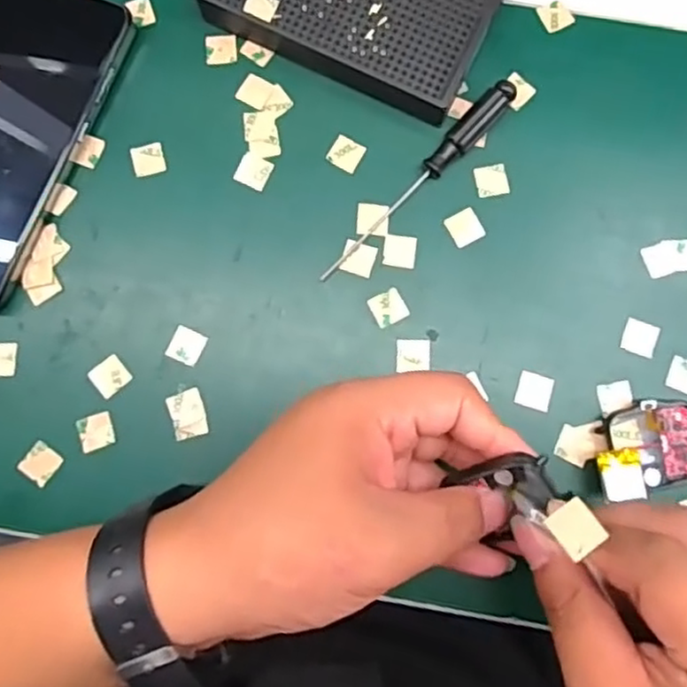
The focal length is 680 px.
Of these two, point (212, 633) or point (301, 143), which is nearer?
point (212, 633)

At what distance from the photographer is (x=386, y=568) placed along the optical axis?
23.3cm

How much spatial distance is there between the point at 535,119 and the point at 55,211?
0.24m

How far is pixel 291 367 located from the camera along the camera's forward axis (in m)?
0.33

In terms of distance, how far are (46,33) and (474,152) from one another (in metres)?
0.22

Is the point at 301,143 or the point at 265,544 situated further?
the point at 301,143

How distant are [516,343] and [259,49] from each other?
0.20 meters

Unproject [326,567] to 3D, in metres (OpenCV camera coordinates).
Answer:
(-0.005, 0.070, 0.228)

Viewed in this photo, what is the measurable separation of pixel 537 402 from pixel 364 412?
0.11m

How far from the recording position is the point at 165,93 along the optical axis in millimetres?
339

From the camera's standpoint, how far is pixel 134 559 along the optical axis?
24.1cm

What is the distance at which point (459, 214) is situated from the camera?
330 mm

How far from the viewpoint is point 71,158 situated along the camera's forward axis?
0.33 meters

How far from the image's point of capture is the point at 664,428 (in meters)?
0.31

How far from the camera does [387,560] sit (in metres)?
0.23

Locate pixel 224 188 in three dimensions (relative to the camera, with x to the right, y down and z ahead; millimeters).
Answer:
(-59, -78, 335)

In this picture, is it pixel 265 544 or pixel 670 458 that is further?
pixel 670 458

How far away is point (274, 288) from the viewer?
1.083 feet

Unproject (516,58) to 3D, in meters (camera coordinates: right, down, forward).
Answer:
(0.089, -0.147, 0.336)

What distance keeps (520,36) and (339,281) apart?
0.16 m
